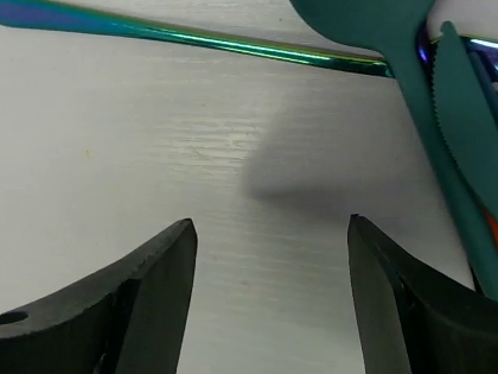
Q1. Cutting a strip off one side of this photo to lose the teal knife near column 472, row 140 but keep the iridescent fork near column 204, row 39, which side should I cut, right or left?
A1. right

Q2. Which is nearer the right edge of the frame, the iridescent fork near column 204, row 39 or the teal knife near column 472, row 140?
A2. the teal knife

